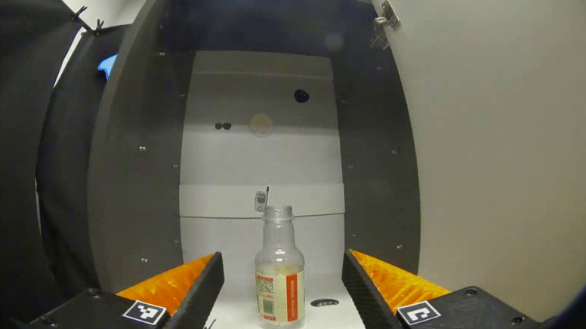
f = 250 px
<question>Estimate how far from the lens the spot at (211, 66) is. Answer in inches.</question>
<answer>about 19.0 in</answer>
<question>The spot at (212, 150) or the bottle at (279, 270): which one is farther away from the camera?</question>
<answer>the spot at (212, 150)</answer>
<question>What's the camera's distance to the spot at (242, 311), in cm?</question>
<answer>about 30.6 cm</answer>
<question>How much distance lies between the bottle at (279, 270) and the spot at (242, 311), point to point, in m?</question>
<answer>about 0.152 m</answer>
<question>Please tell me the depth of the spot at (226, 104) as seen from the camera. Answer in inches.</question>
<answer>about 18.9 in</answer>
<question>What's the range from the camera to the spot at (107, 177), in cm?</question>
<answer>about 17.7 cm</answer>
